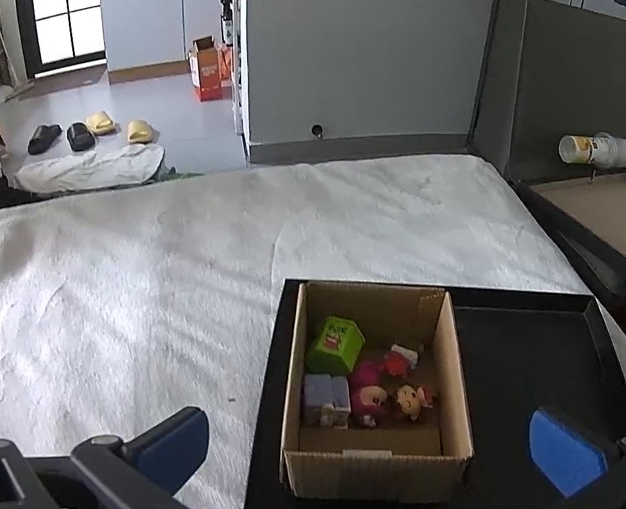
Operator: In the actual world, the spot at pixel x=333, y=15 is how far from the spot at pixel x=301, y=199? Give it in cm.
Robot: I get 107cm.
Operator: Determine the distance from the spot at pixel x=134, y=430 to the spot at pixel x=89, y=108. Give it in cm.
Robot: Just about 240cm.
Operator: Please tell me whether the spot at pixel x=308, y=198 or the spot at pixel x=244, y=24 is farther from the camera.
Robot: The spot at pixel x=244, y=24 sits farther back.
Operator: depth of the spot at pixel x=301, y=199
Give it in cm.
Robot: 83cm, roughly.
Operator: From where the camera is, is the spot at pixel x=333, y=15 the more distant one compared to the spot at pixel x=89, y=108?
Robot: No.
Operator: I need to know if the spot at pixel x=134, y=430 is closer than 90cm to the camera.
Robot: Yes.
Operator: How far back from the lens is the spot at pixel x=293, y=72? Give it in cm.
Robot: Somewhere near 171cm.
